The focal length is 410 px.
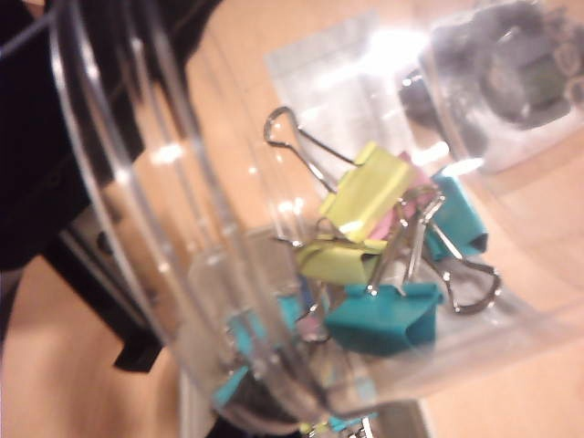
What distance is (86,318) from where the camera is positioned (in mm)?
283

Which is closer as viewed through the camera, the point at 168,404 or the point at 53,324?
the point at 168,404

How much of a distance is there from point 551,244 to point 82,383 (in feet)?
1.067

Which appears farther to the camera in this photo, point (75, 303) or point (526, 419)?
point (75, 303)

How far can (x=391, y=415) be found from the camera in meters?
0.210

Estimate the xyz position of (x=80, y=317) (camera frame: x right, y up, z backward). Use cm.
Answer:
(-14.7, -6.8, -28.4)

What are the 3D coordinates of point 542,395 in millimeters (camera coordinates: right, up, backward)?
(138, -101, -235)

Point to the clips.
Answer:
(392,246)

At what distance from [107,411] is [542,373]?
0.256 meters

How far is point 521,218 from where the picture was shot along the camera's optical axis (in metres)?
0.310

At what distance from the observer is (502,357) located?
24.9cm

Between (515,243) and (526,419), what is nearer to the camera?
(526,419)

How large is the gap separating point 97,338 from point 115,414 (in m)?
0.052

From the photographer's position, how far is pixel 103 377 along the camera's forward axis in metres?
0.258

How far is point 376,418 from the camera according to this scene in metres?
0.227

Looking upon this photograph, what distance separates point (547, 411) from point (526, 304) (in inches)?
2.58

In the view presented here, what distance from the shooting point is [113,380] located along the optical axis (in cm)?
25.6

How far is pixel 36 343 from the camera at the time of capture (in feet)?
0.898
